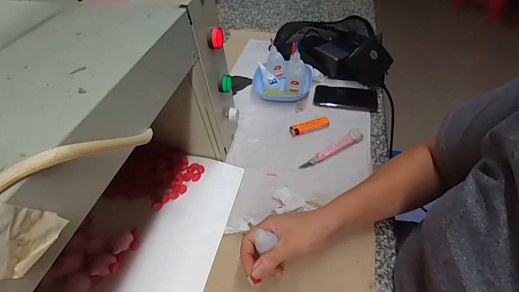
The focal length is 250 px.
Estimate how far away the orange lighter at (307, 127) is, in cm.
53.2
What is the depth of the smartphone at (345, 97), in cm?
58.0
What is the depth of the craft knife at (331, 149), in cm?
48.8
